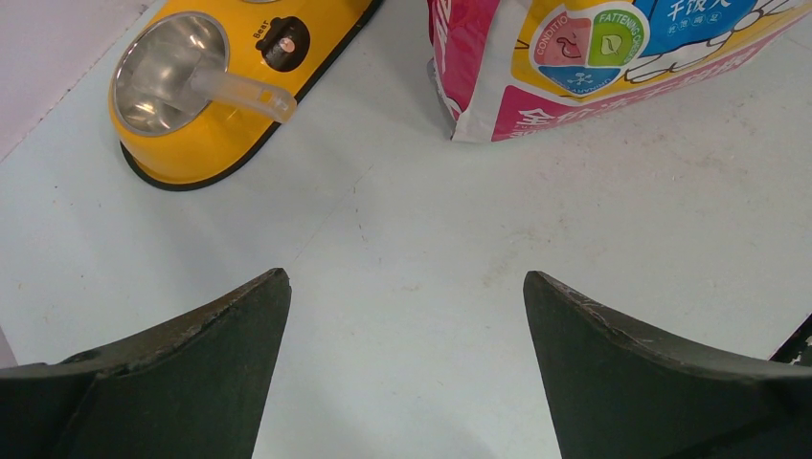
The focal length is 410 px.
**Question:** Which is the shorter reach from the fingertips, the yellow double-bowl feeder at 224,62 or the pet food bag at 545,62?
**Answer:** The pet food bag

**Question:** How far apart are the jaw tips and the translucent scoop at 178,76? A rough figure will do.
**Answer:** 0.42 metres

